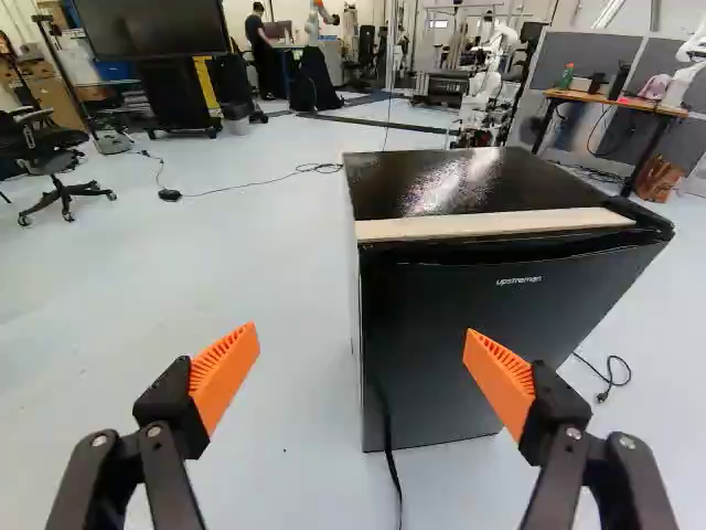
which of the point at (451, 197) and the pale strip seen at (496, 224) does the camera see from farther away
point at (451, 197)
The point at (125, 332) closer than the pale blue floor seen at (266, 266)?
yes
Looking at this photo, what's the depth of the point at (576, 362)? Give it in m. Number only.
1.087
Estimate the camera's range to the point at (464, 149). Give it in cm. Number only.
64.9
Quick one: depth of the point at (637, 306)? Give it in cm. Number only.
134.7
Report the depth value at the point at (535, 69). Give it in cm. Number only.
253.7
